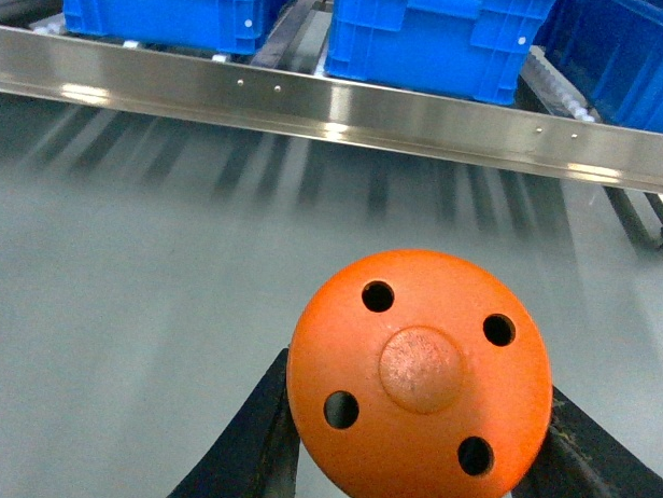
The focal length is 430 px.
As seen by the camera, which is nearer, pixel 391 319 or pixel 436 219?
pixel 391 319

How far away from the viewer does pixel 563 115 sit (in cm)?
66.7

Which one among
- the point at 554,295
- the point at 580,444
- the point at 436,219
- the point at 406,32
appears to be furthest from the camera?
the point at 436,219

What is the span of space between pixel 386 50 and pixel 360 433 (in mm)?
688

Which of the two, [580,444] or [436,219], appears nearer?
[580,444]

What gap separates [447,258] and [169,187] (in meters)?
1.047

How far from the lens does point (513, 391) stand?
0.070 m

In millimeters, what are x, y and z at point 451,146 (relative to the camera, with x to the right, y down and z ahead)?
(196, -168, 700)

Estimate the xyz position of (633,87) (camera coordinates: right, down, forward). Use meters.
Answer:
(0.496, -0.265, 0.698)

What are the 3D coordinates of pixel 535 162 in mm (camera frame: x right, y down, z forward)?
(342, -145, 715)

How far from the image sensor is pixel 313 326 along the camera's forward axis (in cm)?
7.5

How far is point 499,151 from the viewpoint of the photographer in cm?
70.5

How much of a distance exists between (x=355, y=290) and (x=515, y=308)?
2.8 centimetres

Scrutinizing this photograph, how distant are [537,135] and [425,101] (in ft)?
0.639

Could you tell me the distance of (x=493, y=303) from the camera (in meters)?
0.074

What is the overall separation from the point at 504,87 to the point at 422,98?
16.6 centimetres

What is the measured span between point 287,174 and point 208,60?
531mm

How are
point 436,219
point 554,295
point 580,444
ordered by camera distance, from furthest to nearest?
point 436,219 > point 554,295 > point 580,444

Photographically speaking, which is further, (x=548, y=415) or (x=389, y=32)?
(x=389, y=32)

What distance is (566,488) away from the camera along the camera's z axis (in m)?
0.066

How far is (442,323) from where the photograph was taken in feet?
0.236

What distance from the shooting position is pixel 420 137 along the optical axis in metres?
0.690

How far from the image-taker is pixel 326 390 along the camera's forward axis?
2.77 inches
